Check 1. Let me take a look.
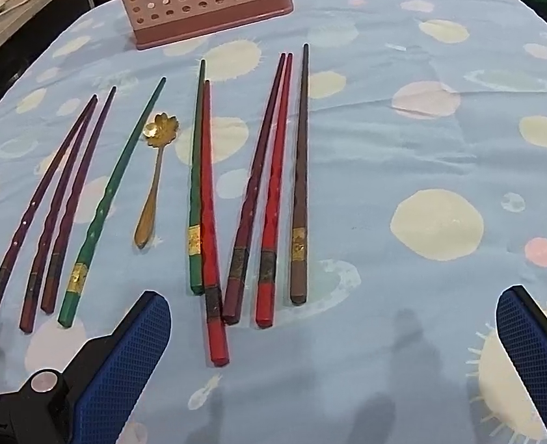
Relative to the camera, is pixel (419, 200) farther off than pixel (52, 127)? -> no
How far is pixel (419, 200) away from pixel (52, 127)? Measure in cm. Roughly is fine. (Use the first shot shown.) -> 34 cm
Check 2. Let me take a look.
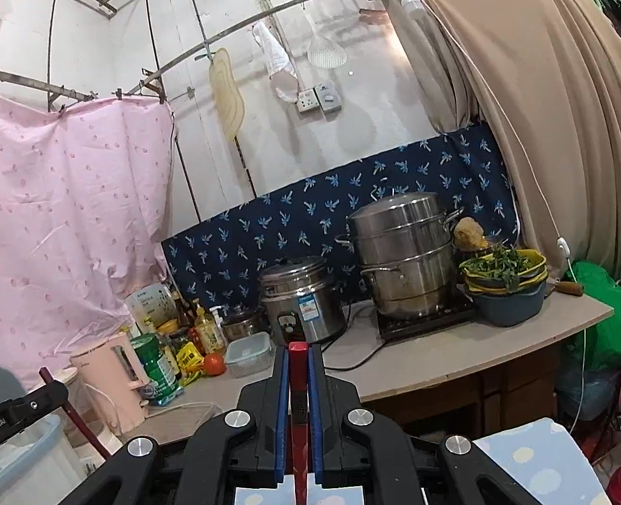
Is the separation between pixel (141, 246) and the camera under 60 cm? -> no
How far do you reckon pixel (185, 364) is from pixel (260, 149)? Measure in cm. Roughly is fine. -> 91 cm
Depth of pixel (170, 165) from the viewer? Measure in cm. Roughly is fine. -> 133 cm
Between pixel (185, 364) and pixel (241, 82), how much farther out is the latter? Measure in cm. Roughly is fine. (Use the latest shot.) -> 25 cm
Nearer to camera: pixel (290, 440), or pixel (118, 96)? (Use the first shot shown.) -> pixel (290, 440)
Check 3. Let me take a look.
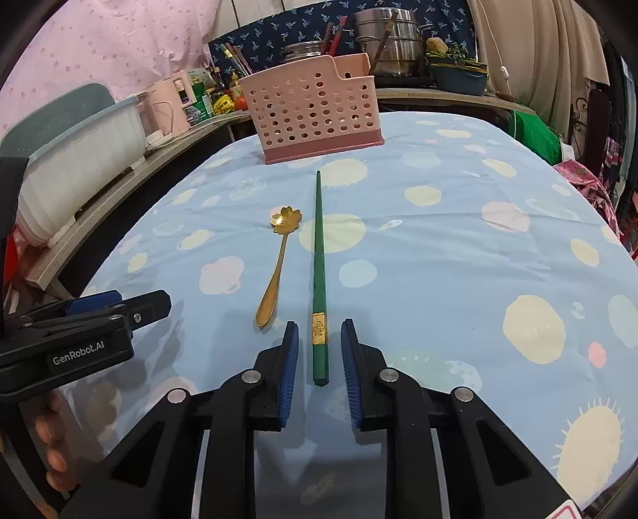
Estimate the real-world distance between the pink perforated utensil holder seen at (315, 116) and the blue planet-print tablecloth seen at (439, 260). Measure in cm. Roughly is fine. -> 26 cm
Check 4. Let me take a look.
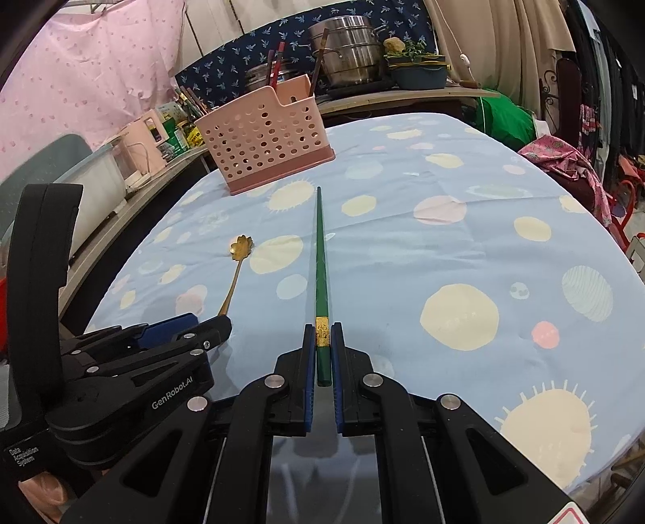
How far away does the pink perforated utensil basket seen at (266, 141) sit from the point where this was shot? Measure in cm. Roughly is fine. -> 33 cm
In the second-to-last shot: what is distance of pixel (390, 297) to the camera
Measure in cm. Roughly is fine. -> 14 cm
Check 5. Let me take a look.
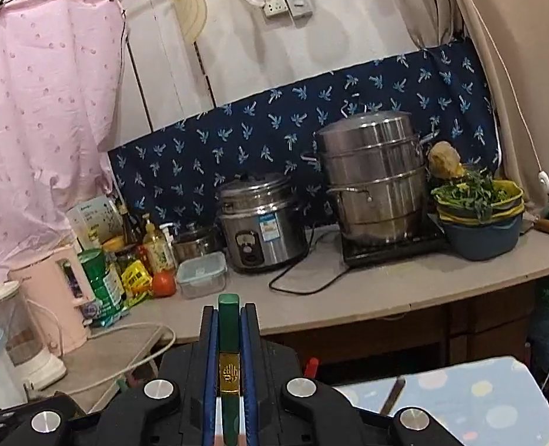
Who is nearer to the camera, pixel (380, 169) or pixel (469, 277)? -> pixel (469, 277)
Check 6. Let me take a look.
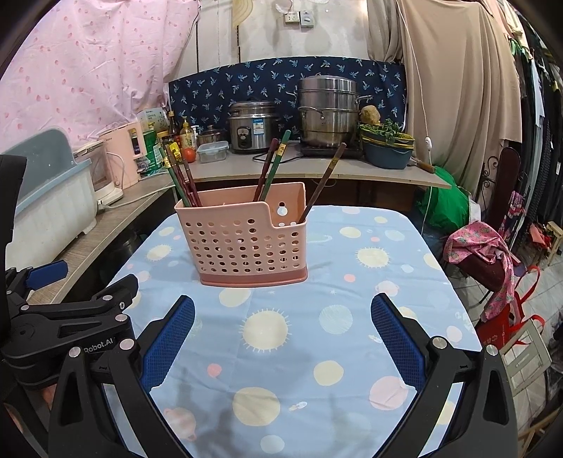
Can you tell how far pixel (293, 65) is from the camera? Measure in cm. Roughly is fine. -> 93 cm
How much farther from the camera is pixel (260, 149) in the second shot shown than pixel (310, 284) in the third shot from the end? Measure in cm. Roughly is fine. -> 110 cm
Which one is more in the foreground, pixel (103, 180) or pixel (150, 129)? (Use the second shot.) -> pixel (103, 180)
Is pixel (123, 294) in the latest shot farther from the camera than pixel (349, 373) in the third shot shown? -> yes
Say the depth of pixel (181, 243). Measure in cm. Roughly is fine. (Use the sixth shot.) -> 46 cm
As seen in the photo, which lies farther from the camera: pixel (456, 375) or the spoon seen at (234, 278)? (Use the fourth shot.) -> the spoon seen at (234, 278)
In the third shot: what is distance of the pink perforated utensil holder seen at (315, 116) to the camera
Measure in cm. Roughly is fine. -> 29 cm
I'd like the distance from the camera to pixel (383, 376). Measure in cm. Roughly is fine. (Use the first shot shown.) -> 16 cm
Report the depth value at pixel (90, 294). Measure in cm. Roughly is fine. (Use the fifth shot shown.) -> 80 cm
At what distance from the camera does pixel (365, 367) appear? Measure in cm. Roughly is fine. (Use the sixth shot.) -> 22 cm
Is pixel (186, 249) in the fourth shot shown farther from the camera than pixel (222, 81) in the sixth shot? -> no
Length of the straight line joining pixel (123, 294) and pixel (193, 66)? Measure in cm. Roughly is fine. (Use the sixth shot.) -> 153 cm
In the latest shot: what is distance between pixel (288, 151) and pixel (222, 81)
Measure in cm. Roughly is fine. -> 63 cm
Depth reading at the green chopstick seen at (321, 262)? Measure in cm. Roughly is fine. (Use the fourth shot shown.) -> 18 cm
